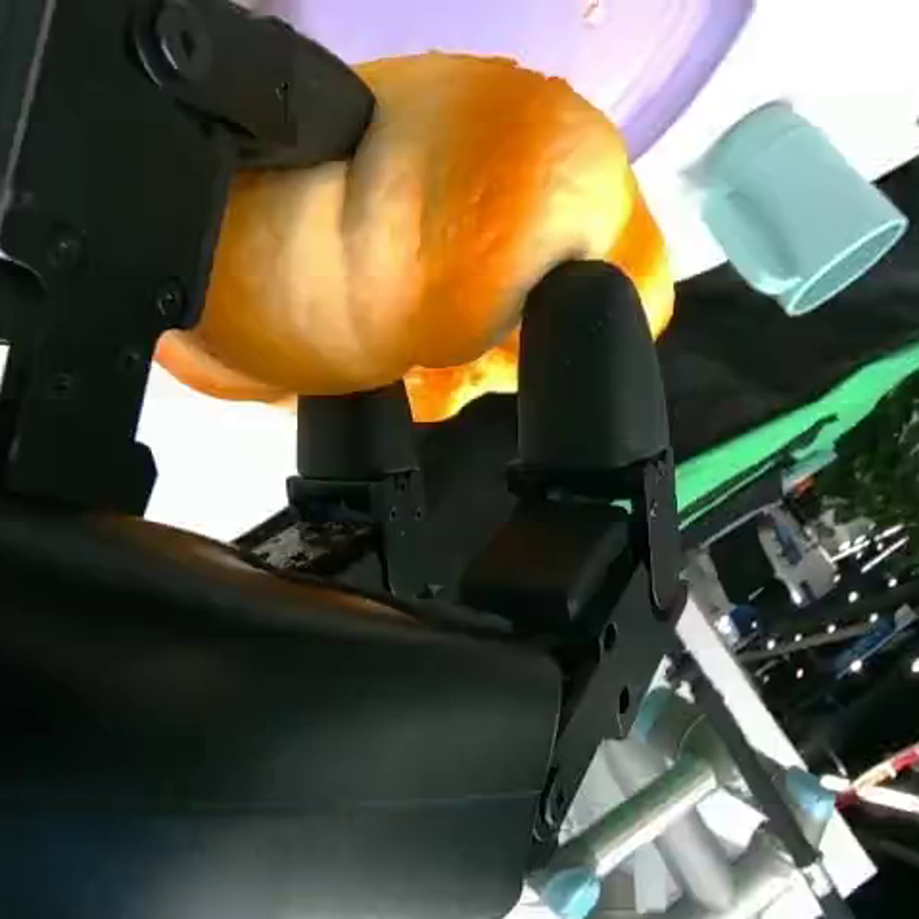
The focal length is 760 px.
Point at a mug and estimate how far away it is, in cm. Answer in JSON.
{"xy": [801, 225], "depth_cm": 38.5}
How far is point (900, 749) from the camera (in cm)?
487.0
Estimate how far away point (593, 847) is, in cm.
111.5
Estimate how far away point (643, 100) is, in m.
0.31
